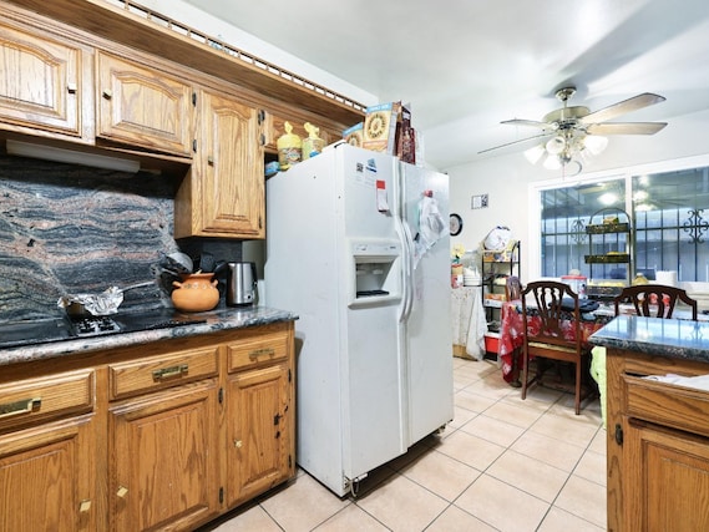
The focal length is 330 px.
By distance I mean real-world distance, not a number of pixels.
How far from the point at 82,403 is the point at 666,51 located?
147 inches

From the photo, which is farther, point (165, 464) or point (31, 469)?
point (165, 464)

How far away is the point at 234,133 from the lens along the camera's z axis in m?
1.77

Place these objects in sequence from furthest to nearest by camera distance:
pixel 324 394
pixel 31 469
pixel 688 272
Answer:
1. pixel 688 272
2. pixel 324 394
3. pixel 31 469

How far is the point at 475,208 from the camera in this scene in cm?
463

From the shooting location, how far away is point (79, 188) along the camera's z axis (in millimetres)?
1608

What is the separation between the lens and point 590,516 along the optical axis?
4.88ft

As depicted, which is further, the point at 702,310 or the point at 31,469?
the point at 702,310

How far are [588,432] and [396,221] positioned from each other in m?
1.95

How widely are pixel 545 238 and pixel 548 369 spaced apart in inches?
70.8

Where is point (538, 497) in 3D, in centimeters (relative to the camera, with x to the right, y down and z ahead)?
(89, 113, 160)

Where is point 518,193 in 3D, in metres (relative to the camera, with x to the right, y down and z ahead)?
(2.14, -0.94, 4.30)

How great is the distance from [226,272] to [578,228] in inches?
163

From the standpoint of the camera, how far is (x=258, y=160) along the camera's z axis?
6.11 ft

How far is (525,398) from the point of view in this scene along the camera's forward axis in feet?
8.93

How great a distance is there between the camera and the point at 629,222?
3.65 meters

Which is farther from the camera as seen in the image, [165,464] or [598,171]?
[598,171]

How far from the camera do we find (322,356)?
5.38 ft

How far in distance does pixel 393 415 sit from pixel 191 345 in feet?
3.45

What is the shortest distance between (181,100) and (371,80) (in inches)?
59.0

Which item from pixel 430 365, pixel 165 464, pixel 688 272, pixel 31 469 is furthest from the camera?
pixel 688 272

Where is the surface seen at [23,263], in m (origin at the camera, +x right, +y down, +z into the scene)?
(-1.53, -0.01, 1.46)

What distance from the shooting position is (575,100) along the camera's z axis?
2944 millimetres
